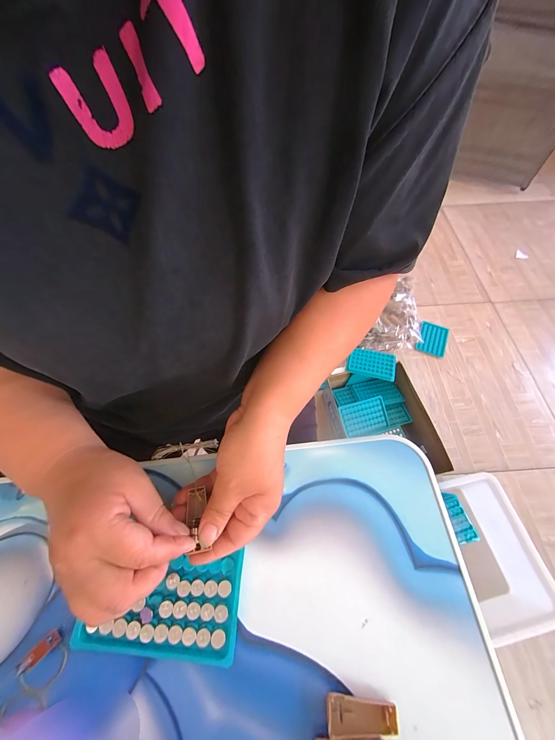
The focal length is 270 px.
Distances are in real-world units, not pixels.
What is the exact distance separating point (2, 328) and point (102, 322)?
0.064m

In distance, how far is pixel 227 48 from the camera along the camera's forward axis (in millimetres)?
114

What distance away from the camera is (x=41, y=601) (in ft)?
0.765

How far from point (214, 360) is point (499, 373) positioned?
1039mm

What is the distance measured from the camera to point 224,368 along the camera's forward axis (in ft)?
0.770

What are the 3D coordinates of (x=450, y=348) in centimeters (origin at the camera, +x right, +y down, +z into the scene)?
(61.0, -7.5, 93.9)

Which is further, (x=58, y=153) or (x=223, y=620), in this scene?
(x=223, y=620)

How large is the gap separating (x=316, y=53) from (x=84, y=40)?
100mm

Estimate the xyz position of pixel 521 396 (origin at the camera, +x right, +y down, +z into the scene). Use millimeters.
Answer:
(780, 85, 855)

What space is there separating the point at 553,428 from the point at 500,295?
516 mm

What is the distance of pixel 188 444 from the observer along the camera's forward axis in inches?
11.45

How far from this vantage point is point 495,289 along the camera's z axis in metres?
1.054

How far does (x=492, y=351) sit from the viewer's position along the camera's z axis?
36.74 inches

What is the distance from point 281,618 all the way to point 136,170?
33.2 cm

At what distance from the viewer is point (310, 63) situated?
0.397ft

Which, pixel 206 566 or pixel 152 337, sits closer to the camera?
pixel 152 337

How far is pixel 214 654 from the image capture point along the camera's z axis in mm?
210

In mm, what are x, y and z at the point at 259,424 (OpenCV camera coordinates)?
(-14, 44, 214)

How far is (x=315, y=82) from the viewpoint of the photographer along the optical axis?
12.6cm

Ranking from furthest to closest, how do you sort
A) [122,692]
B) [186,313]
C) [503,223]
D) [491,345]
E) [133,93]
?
[503,223], [491,345], [122,692], [186,313], [133,93]

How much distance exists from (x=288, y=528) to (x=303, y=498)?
30mm

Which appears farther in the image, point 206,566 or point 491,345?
point 491,345

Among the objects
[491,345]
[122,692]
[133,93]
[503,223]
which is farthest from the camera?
[503,223]
